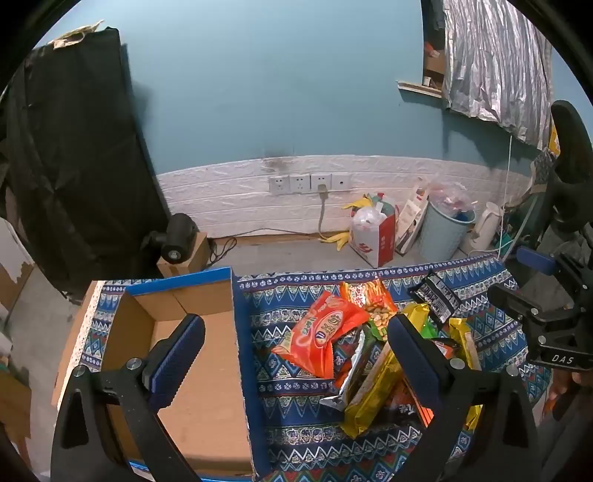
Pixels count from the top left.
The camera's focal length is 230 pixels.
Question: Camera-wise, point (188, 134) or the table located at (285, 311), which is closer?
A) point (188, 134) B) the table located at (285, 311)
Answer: B)

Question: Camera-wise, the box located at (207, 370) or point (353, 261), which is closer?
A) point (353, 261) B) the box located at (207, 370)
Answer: B)

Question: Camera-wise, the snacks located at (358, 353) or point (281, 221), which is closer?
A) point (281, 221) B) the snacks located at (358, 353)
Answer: B)

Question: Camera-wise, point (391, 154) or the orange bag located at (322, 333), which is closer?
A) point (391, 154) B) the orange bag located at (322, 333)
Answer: B)

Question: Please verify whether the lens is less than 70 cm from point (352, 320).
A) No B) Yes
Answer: B)

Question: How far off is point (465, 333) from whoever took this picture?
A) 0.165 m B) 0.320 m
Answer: B)

